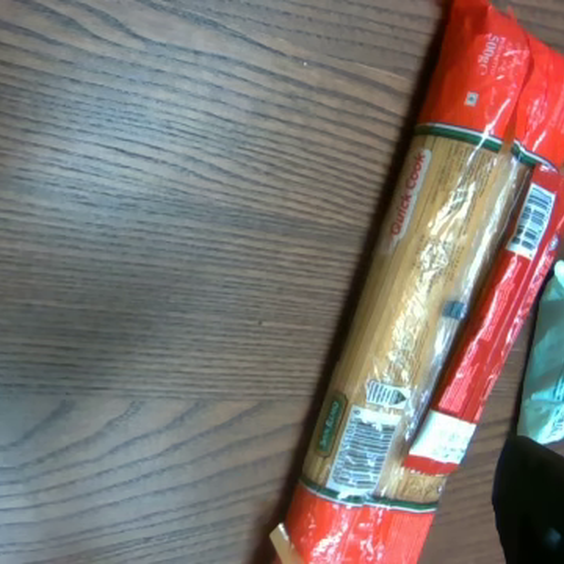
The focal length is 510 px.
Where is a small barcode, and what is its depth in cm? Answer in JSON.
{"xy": [535, 216], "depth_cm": 23.5}
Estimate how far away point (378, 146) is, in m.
0.244
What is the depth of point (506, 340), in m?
0.246
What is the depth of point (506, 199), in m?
0.233
